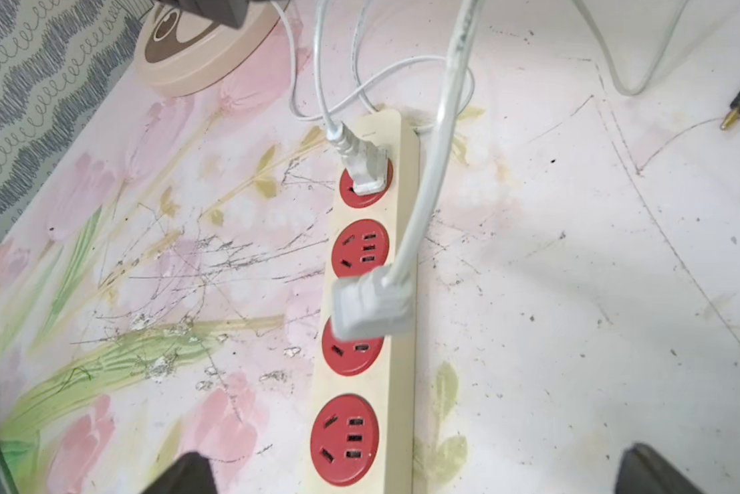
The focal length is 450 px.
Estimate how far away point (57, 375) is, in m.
0.371
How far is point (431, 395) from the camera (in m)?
0.236
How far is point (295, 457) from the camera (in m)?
0.253
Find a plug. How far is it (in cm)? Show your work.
Pixel: (365, 158)
Endpoints: (348, 126), (380, 191)
Span in pixels = sqrt((380 - 348)^2 + (191 - 126)^2) = 72 px
Actual span: about 4.0 cm
Distance from the camera = focal length * actual span / span in pixels = 450 * 4.0 / 72 = 25.0 cm
